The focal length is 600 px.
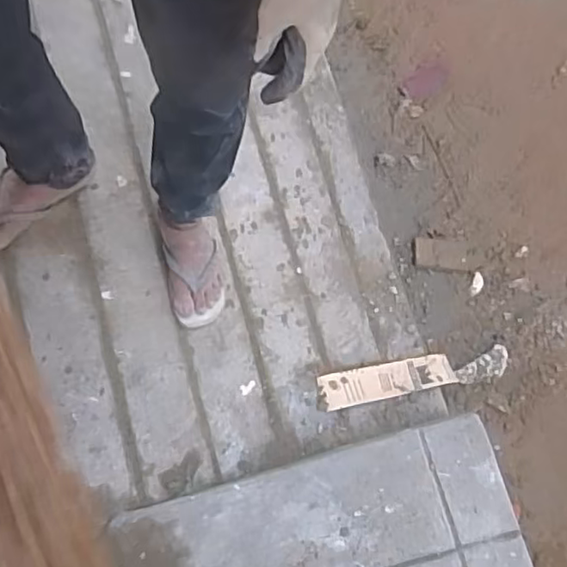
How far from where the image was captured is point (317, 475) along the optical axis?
3.102ft

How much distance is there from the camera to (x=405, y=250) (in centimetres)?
125.5

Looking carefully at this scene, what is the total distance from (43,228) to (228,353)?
36.4 centimetres

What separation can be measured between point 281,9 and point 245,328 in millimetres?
651

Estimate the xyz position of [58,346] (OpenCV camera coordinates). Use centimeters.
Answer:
(-35.8, 10.6, 95.5)

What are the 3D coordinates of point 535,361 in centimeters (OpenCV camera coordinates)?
(51.5, 16.8, 121.8)

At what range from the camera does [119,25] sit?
1207 millimetres

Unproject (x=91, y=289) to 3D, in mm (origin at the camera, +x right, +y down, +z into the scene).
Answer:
(-316, 18, 1002)

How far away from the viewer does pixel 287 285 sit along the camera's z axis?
1.14 meters

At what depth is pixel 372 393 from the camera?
1.10 meters

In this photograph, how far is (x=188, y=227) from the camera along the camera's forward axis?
1.02 meters

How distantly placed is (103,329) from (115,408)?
0.13 m

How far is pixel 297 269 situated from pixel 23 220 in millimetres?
478

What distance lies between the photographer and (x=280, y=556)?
0.89m

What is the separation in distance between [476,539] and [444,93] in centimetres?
94.9

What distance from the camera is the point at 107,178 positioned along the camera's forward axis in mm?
1079

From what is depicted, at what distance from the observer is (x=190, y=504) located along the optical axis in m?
0.91
